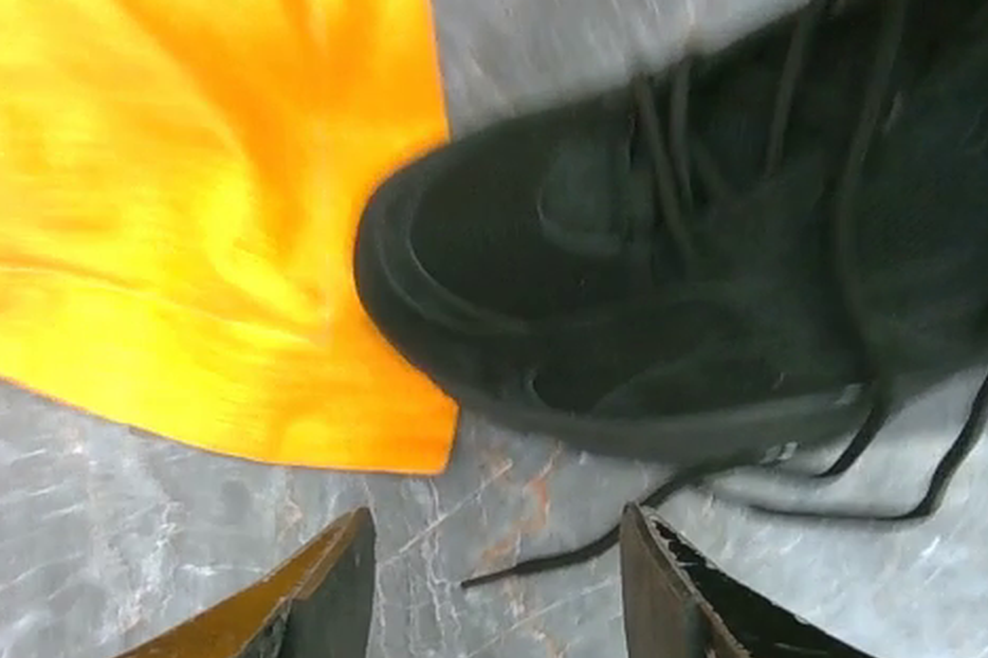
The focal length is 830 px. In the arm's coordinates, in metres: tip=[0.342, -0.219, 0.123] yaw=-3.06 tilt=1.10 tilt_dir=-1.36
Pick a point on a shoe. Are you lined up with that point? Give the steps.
Shoe: at (709, 265)
Where the gripper would land if lowered vertically: (590, 558)
Offset right in the image ≈ 0.039 m
Offset up in the image ≈ 0.061 m
Image right, in the arm's axes = (cos(yaw), sin(yaw)) = (cos(-3.06), sin(-3.06)) = (-0.997, -0.082)
Image up, in the arm's axes = (-sin(yaw), cos(yaw)) = (0.082, -0.997)
Move = offset right · image right + offset up · image up = 0.039 · (-0.997, -0.082) + 0.061 · (0.082, -0.997) = (-0.034, -0.064) m
Target = tip + move = (0.342, -0.219) + (-0.034, -0.064) = (0.308, -0.283) m
Distance to move = √((-0.034)² + (-0.064)²) = 0.072 m
Lined up (within 0.02 m)? 0.072 ≥ 0.02, so no
